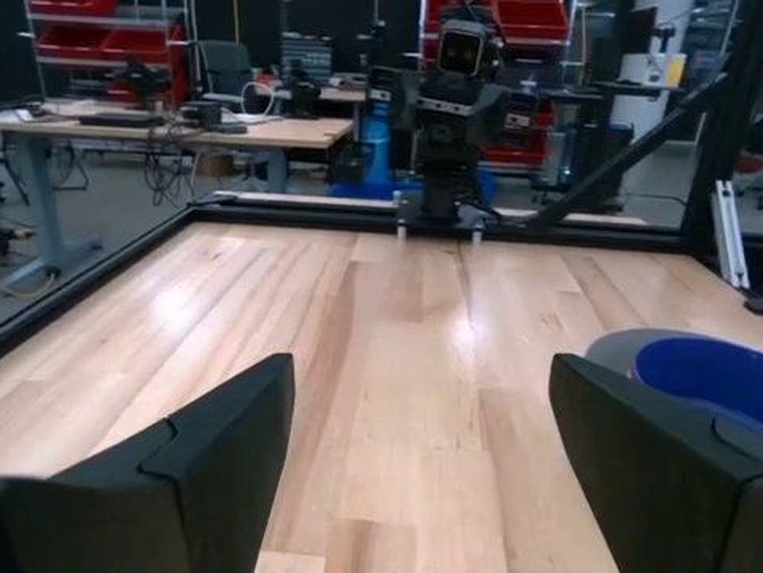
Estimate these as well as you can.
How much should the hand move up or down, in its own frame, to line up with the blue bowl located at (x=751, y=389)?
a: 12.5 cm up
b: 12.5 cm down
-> b: 12.5 cm down
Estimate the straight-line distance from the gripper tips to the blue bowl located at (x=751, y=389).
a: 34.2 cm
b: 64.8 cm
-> a: 34.2 cm
